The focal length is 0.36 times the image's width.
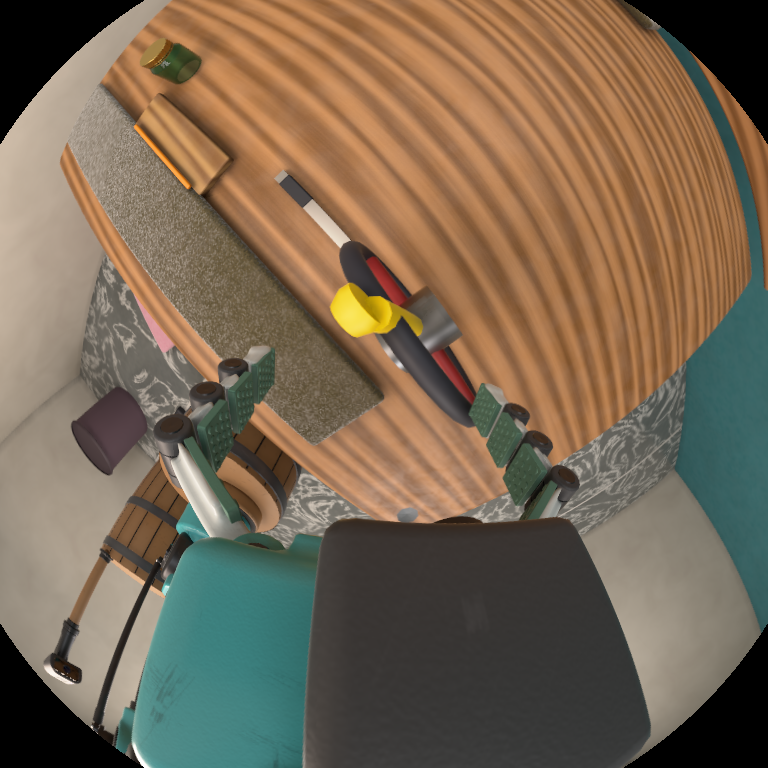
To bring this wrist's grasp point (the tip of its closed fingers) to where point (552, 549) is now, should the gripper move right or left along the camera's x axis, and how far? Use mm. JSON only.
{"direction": "right", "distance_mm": 21}

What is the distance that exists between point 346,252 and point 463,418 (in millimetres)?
129

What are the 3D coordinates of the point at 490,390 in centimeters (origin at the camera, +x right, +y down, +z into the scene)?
(5.9, 0.4, 14.3)

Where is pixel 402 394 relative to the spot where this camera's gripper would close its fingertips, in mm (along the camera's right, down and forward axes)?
(32, 17, 282)

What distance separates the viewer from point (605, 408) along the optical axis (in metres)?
0.430

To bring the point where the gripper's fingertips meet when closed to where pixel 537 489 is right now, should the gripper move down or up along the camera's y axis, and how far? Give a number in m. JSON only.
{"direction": "down", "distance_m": 0.044}

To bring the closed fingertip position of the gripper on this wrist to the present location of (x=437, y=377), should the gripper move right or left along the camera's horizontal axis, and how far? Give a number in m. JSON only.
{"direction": "right", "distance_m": 0.032}

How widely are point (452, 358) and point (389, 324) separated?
0.173m

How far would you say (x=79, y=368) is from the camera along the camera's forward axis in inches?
49.86

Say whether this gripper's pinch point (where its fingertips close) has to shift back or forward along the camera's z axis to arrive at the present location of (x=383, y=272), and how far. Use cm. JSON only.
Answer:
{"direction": "forward", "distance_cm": 7.3}

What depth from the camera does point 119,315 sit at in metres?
1.070

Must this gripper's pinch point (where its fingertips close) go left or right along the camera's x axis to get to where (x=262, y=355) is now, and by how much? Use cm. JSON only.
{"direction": "left", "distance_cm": 5.7}

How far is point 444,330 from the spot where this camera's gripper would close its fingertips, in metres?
0.079

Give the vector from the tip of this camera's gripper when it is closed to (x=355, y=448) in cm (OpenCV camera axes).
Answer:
(-5.0, 12.0, 34.4)

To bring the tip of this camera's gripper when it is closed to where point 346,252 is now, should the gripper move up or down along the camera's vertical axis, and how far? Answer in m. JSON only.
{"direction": "up", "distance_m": 0.084}

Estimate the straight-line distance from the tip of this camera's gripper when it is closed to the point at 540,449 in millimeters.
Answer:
90

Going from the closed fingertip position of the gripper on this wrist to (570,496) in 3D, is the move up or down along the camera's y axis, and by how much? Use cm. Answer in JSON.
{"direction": "down", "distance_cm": 4.4}

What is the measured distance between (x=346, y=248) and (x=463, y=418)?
134 millimetres

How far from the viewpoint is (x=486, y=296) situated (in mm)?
349

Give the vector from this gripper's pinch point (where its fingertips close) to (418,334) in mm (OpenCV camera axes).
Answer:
(28, -35, 46)
